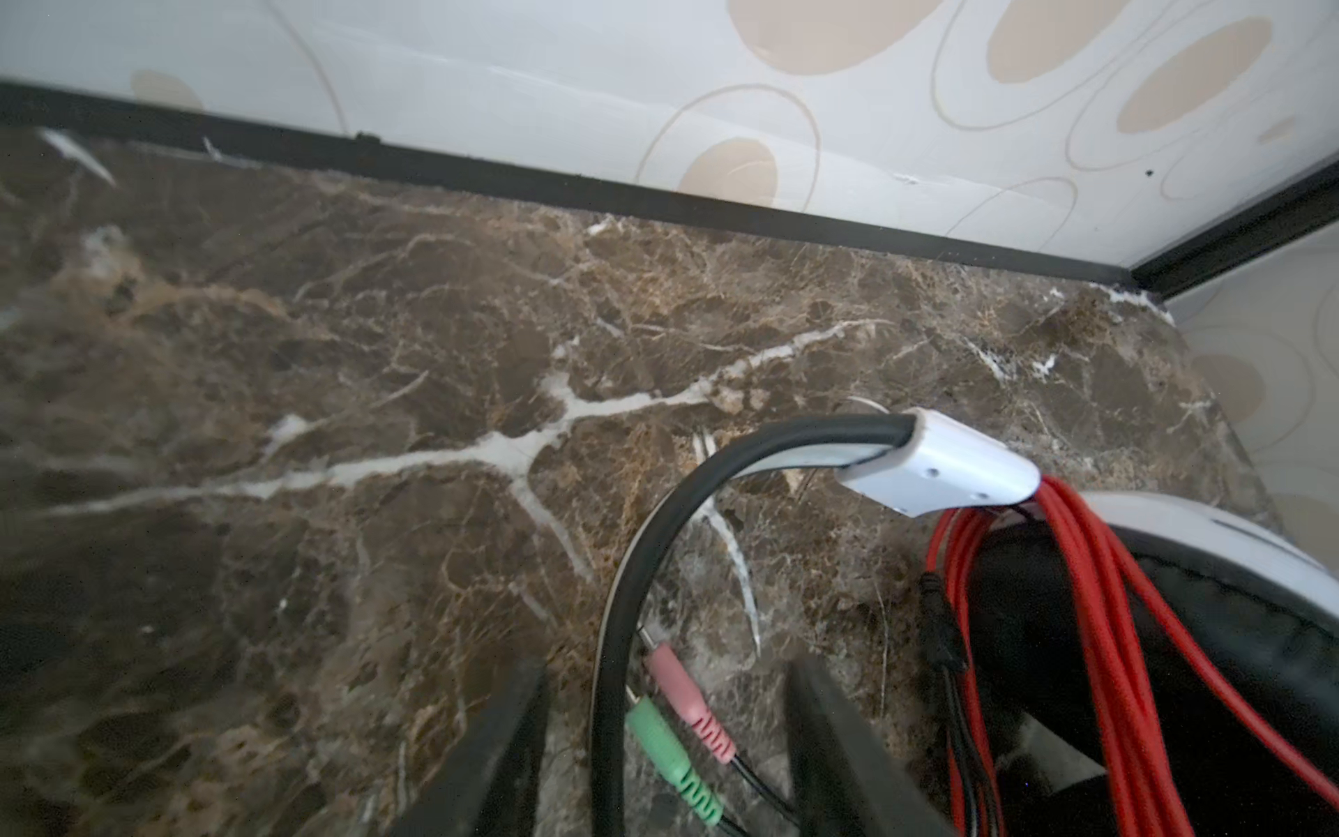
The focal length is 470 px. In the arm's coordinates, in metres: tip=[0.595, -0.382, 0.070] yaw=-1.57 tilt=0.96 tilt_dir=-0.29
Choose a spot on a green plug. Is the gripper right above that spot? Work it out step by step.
Green plug: pixel (653, 734)
Spot straight below the gripper: (598, 678)
Error right in the picture ≈ 0.014 m
Error up in the picture ≈ -0.012 m
Picture right, in the arm's axes = (cos(yaw), sin(yaw)) = (cos(-1.57), sin(-1.57)) = (0.001, -1.000)
Picture up, in the arm's axes = (-sin(yaw), cos(yaw)) = (1.000, 0.001)
Move = error right · picture right + error up · picture up = 0.014 · (0.001, -1.000) + (-0.012) · (1.000, 0.001) = (-0.012, -0.014) m
Goal = tip + move = (0.595, -0.382) + (-0.012, -0.014) = (0.583, -0.396) m
Length of the move = √((-0.012)² + (-0.014)²) = 0.018 m
Lined up (within 0.02 m)? 0.018 < 0.02, so yes
